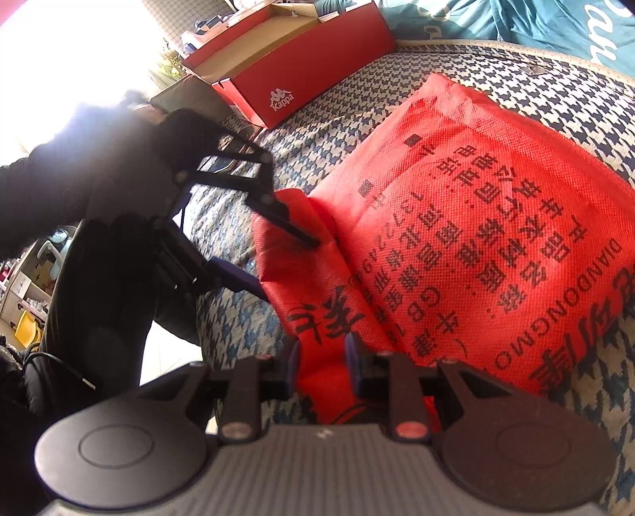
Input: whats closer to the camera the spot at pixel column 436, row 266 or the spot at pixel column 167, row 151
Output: spot at pixel column 436, row 266
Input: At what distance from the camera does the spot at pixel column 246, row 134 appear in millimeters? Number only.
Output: 504
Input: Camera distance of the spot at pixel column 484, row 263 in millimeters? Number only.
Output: 125
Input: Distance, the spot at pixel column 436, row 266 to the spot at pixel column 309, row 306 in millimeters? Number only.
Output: 74
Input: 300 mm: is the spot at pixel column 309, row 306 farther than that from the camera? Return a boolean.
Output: false
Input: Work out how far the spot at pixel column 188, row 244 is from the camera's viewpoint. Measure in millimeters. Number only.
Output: 196
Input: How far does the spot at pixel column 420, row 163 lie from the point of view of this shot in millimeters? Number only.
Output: 173
